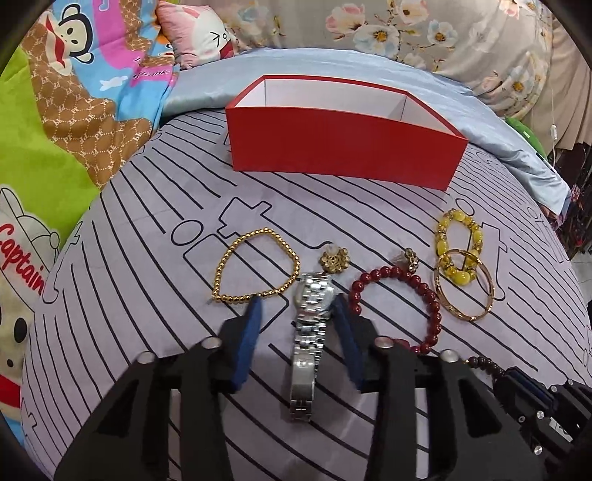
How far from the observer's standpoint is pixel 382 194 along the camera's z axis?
192 millimetres

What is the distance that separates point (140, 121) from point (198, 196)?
25.2 cm

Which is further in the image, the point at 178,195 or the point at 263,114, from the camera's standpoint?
the point at 178,195

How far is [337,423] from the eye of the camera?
0.280ft

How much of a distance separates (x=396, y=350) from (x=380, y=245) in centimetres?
9.7

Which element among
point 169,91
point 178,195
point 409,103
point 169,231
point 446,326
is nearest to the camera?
point 446,326

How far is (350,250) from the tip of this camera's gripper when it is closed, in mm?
52

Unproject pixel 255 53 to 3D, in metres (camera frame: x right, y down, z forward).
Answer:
(-0.172, -0.791, 0.710)

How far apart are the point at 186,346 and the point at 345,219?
139 millimetres

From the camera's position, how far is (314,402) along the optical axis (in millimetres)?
93

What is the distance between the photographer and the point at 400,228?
0.17 metres

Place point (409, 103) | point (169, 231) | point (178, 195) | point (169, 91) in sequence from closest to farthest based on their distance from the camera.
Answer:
point (169, 231), point (178, 195), point (409, 103), point (169, 91)

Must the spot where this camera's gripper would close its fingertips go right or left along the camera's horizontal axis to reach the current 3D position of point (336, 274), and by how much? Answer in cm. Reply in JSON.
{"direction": "right", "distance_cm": 2.5}

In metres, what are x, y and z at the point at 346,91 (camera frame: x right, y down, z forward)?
(0.076, -0.224, 0.284)

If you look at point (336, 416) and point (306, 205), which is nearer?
point (336, 416)

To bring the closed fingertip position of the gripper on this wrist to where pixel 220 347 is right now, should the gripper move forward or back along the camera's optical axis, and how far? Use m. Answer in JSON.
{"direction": "back", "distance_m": 0.059}

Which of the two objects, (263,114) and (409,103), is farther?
(409,103)

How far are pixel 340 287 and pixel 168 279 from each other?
0.11 metres

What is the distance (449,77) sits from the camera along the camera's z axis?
73.1 cm

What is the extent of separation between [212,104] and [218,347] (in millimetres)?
374

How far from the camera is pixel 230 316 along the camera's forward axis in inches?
4.74

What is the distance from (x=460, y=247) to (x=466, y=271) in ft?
0.08

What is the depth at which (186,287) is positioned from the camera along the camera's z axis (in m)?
0.13

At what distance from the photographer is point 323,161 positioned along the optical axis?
19.5 cm

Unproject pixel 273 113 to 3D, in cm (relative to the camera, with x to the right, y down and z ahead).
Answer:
(-1.8, -10.1, 16.0)

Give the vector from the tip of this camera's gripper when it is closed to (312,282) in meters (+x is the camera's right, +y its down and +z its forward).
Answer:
(0.010, -0.010, 0.002)

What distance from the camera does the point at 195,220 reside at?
0.540 feet
